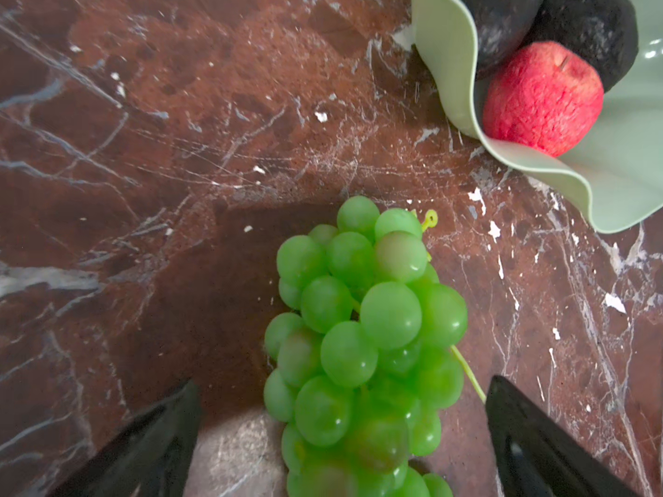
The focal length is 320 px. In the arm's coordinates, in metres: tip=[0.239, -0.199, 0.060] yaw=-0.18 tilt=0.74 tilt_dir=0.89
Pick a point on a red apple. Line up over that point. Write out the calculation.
Red apple: pixel (545, 94)
Going straight down, the gripper lands at: (338, 396)
Offset right in the image ~ 0.114 m
Offset up in the image ~ 0.117 m
Image right, in the arm's axes = (cos(yaw), sin(yaw)) = (cos(-0.18), sin(-0.18)) = (0.984, -0.179)
Image up, in the arm's axes = (-sin(yaw), cos(yaw)) = (0.179, 0.984)
Move = offset right * image right + offset up * image up = 0.114 * (0.984, -0.179) + 0.117 * (0.179, 0.984) = (0.133, 0.095) m
Goal = tip + move = (0.239, -0.199) + (0.133, 0.095) = (0.372, -0.104) m
Length of the move = sqrt(0.133**2 + 0.095**2) = 0.163 m
Lined up already (within 0.02 m)? 0.163 >= 0.02, so no
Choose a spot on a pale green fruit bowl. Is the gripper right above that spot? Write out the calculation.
Pale green fruit bowl: pixel (616, 176)
Going straight down, the gripper lands at: (338, 396)
Offset right in the image ~ 0.176 m
Offset up in the image ~ 0.085 m
Image right, in the arm's axes = (cos(yaw), sin(yaw)) = (cos(-0.18), sin(-0.18)) = (0.984, -0.179)
Image up, in the arm's axes = (-sin(yaw), cos(yaw)) = (0.179, 0.984)
Move = offset right * image right + offset up * image up = 0.176 * (0.984, -0.179) + 0.085 * (0.179, 0.984) = (0.188, 0.052) m
Goal = tip + move = (0.239, -0.199) + (0.188, 0.052) = (0.427, -0.147) m
Length of the move = sqrt(0.188**2 + 0.052**2) = 0.195 m
Lined up (within 0.02 m)? 0.195 >= 0.02, so no
